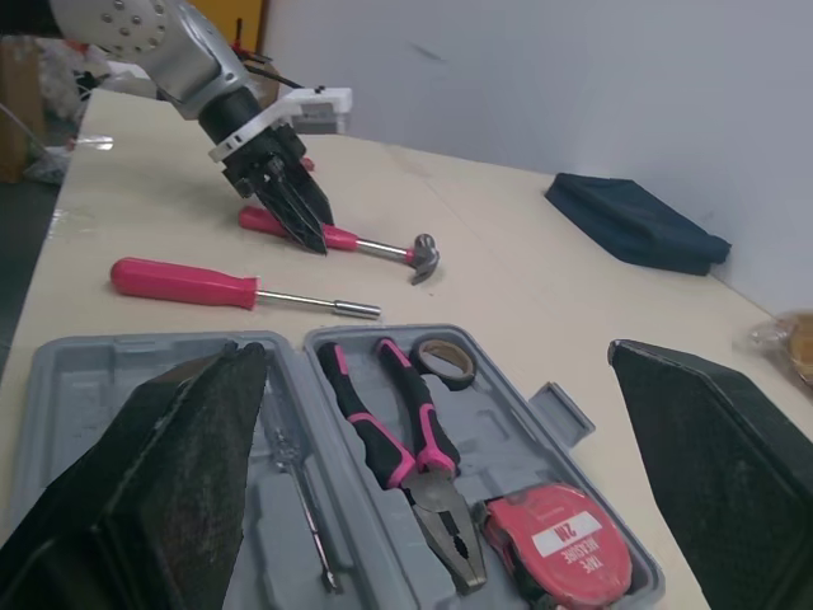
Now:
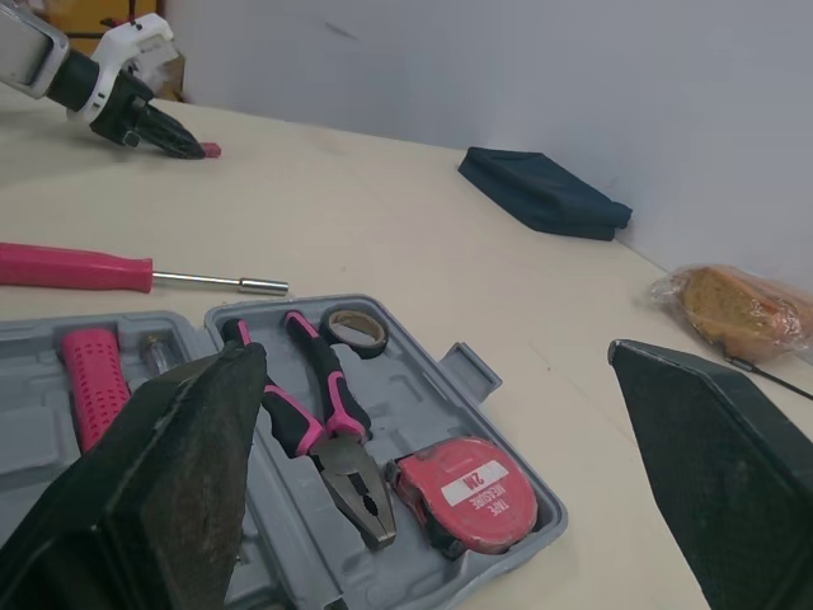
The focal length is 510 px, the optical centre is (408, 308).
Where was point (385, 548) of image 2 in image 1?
[473, 593]
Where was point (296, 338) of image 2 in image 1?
[387, 365]
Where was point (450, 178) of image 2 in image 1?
[537, 205]
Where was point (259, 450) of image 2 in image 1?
[355, 479]
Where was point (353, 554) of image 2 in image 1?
[444, 598]
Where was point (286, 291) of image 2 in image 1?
[378, 316]
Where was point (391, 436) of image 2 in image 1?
[481, 475]
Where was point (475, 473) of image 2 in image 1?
[567, 523]
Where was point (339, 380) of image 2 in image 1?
[430, 412]
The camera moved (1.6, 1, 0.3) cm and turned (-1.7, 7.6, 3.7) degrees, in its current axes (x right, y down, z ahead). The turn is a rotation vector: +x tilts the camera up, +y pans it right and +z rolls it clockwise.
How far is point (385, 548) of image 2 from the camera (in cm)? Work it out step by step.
In image 1: (473, 593)
Lens distortion: small
Corrected for the turn = (473, 593) rotated by (1.7, -7.6, -3.7) degrees = (422, 568)
Parallax in x = 422 − 385 = 37 px
Pixels from centre = 422 − 408 = 14 px
Depth = (focal length × move right − pixels from centre × move ahead) ÷ parallax = (510 × 1.6 − 14 × 0.3) ÷ 37 = (816 − 4.2) ÷ 37 = 811.8 ÷ 37 = 21.9 cm
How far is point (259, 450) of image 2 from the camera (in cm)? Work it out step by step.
In image 1: (355, 479)
Lens distortion: small
Corrected for the turn = (355, 479) rotated by (1.7, -7.6, -3.7) degrees = (297, 471)
Parallax in x = 297 − 259 = 38 px
Pixels from centre = 297 − 408 = -111 px
Depth = (focal length × move right − pixels from centre × move ahead) ÷ parallax = (510 × 1.6 − (-111) × 0.3) ÷ 38 = (816 − (-33.3)) ÷ 38 = 849.3 ÷ 38 = 22.3 cm
